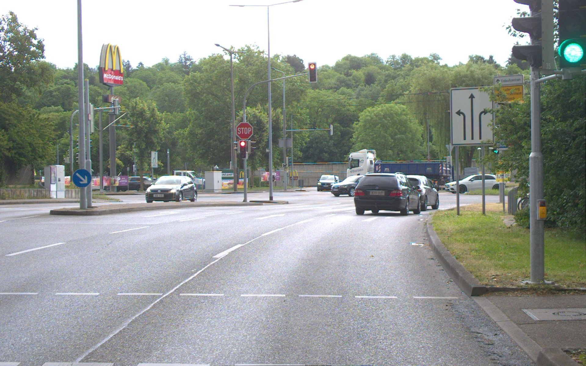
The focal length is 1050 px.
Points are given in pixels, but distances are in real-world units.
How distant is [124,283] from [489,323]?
194 inches

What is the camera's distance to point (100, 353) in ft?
27.5

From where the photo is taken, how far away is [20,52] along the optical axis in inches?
2272

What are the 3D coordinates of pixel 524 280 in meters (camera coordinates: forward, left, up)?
(12.58, -2.81, -1.21)

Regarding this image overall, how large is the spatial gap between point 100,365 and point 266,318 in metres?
2.68

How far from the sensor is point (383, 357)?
325 inches

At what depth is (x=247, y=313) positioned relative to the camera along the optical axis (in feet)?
35.3

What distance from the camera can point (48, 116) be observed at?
187ft

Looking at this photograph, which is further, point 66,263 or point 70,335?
point 66,263

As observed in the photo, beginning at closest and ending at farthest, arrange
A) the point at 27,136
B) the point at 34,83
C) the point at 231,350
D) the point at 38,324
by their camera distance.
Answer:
1. the point at 231,350
2. the point at 38,324
3. the point at 27,136
4. the point at 34,83

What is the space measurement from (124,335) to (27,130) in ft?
152

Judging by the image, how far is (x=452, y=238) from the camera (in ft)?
67.1

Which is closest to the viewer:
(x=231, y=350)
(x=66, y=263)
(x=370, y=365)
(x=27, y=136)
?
(x=370, y=365)

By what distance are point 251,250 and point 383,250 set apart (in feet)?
7.91

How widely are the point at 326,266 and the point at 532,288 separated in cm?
429

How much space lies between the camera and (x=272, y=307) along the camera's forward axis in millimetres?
11043

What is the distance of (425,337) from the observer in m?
9.31

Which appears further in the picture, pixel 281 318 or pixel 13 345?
pixel 281 318

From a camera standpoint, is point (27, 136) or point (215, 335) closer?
point (215, 335)

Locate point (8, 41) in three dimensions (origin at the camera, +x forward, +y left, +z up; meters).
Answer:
(57.54, 15.53, 7.55)

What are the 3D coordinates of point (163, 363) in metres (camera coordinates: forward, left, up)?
(7.90, 0.96, -1.38)

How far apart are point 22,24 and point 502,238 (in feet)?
144

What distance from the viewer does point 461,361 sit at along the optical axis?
26.9 feet
